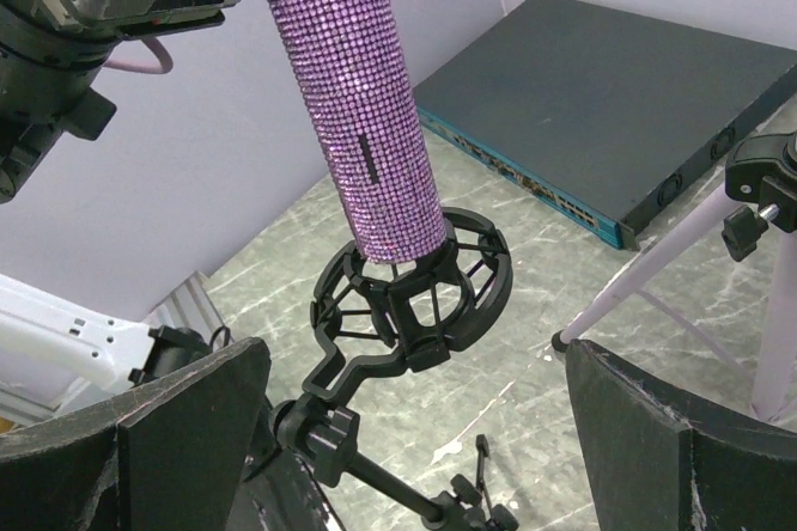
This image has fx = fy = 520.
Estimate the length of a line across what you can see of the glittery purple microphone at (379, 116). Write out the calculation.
Physical span: about 3.5 cm
Endpoints: (319, 138), (413, 104)
Apparent span = sqrt((413 - 319)^2 + (138 - 104)^2) = 100 px
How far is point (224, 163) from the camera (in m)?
0.78
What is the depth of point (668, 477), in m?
0.09
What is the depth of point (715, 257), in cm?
50.6
